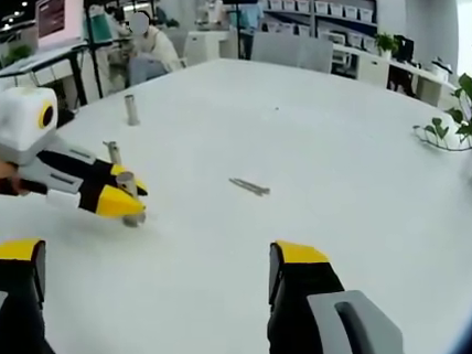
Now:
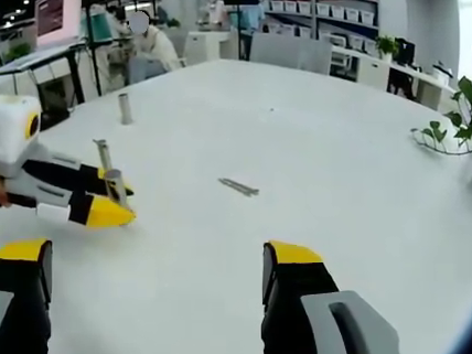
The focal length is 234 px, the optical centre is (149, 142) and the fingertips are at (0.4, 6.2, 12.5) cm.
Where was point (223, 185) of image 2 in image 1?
[233, 185]
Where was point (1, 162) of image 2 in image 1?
[14, 150]
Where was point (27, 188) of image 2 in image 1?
[38, 174]
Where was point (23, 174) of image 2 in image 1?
[37, 162]
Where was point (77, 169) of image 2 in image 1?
[91, 163]
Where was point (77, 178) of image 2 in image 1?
[91, 171]
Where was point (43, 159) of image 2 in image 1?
[59, 151]
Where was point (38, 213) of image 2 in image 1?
[48, 200]
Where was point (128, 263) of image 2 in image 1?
[139, 260]
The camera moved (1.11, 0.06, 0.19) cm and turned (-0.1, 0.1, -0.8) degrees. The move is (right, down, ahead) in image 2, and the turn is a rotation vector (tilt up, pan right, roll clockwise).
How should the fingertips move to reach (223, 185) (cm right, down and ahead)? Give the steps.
Match in image 1: (233, 185)
Lens distortion: small
Corrected for the turn = (233, 185) rotated by (0.1, -0.1, 0.8) degrees = (232, 186)
Shift in x = 232 − 223 = 9 px, too small to triangulate
Depth ≈ 29.4 cm
Right of the camera ≈ 9.7 cm
Down from the camera ≈ 5.8 cm
From the fingertips = (right, down, depth) − fingertips = (9.7, 5.8, 29.4) − (0.4, 6.2, 12.5) = (9.3, -0.4, 16.9) cm
If I closed now, would that point be between the fingertips? no
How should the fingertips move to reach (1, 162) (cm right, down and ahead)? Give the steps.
Match in image 1: (14, 150)
Lens distortion: too large to triangulate
Depth ≈ 17.5 cm
Right of the camera ≈ -13.0 cm
Down from the camera ≈ 1.8 cm
From the fingertips = (right, down, depth) − fingertips = (-13.0, 1.8, 17.5) − (0.4, 6.2, 12.5) = (-13.4, -4.4, 5.0) cm
If I closed now, would that point be between the fingertips? no
